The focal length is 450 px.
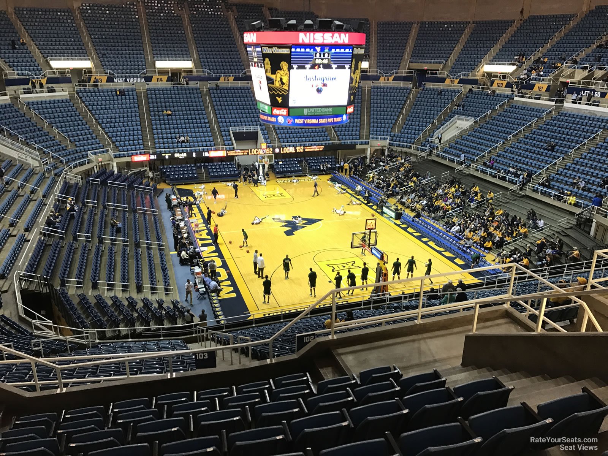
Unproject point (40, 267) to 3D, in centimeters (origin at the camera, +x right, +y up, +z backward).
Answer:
(-953, -142, -1639)

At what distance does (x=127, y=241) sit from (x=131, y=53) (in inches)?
1061

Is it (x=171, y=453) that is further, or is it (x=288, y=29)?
(x=288, y=29)

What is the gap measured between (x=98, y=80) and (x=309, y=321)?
33.8 metres

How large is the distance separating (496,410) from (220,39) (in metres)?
46.5

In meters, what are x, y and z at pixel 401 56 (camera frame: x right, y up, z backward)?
(10.04, 17.61, -46.47)

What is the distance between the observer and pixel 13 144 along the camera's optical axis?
1054 inches

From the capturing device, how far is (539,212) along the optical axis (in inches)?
960

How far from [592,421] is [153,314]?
13.3 meters

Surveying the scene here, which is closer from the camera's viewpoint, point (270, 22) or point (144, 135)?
point (270, 22)

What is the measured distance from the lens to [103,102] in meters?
36.8

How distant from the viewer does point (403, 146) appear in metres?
37.9

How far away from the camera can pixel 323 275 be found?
20219 millimetres

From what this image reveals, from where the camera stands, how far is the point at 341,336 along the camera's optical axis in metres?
7.41

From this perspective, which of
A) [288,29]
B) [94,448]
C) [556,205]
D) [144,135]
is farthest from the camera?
[144,135]

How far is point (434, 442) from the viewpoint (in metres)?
4.36

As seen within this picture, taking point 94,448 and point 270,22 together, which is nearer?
point 94,448

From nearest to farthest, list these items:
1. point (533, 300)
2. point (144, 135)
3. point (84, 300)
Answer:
1. point (533, 300)
2. point (84, 300)
3. point (144, 135)

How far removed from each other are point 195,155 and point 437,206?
18855 millimetres

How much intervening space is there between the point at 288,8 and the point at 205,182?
25.1 m

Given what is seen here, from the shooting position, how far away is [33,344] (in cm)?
1062

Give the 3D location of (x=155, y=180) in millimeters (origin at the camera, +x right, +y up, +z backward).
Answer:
(-11195, 3607, -34250)

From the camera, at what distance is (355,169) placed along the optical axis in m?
36.8
